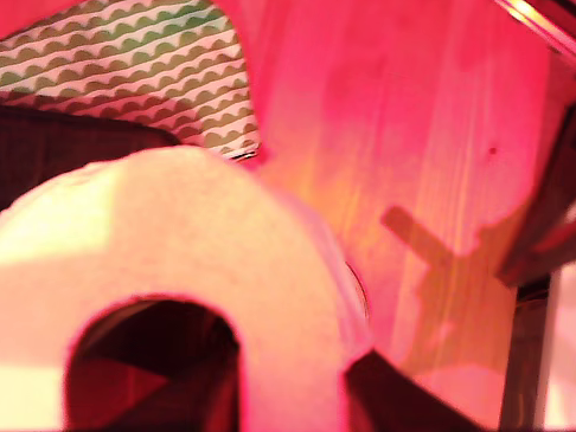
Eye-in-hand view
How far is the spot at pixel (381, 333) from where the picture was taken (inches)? 16.6 inches
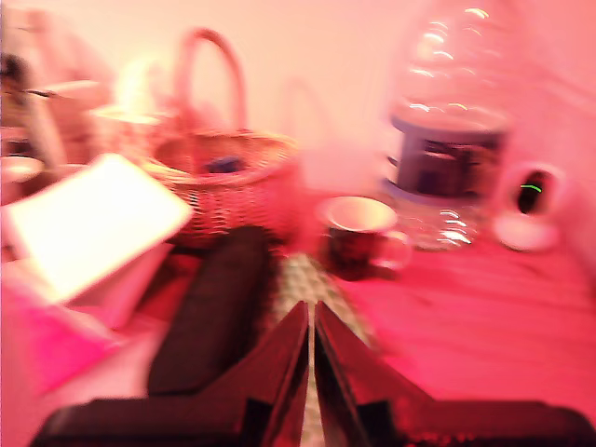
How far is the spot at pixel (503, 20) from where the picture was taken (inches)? 17.7 inches
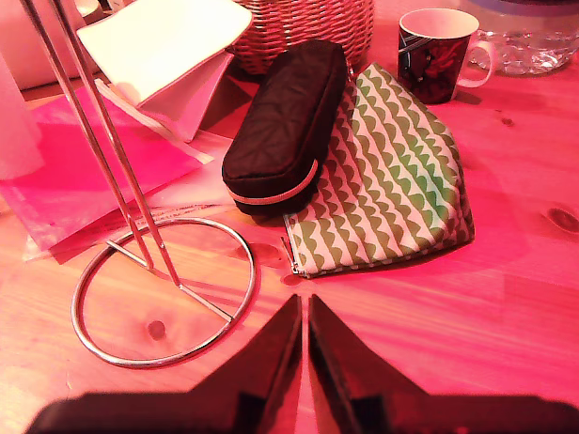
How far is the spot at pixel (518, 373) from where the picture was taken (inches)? 10.3 inches
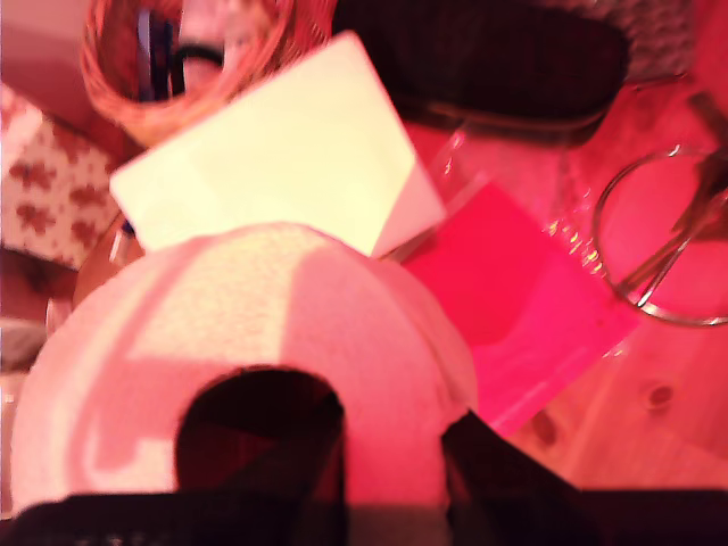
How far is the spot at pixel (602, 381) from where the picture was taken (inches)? 15.1 inches
